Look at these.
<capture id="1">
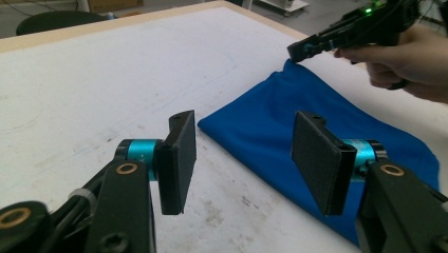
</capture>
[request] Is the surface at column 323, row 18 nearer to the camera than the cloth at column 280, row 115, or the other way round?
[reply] The cloth at column 280, row 115.
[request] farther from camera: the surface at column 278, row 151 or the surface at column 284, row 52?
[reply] The surface at column 284, row 52.
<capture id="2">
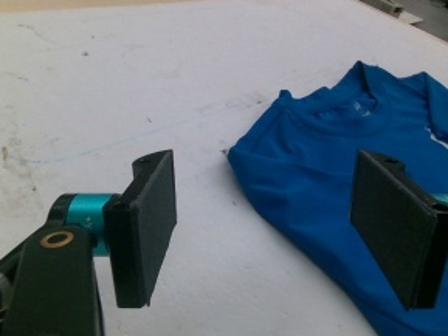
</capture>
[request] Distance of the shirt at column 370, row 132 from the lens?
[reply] About 27.4 centimetres.
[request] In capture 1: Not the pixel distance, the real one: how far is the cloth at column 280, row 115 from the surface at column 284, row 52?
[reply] About 19.6 centimetres.
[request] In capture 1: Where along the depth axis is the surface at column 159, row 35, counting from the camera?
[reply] About 38.9 centimetres.
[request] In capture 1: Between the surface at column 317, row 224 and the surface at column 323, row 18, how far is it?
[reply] About 312.1 centimetres.
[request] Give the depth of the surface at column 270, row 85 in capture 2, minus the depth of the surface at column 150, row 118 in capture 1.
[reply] 5.9 centimetres.
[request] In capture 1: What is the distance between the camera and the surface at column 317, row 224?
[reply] About 19.0 centimetres.
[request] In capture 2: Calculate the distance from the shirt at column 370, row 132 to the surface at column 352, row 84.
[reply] About 8.0 centimetres.
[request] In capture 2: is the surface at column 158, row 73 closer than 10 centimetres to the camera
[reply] Nope.
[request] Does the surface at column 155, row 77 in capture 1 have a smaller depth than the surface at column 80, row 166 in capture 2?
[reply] Nope.
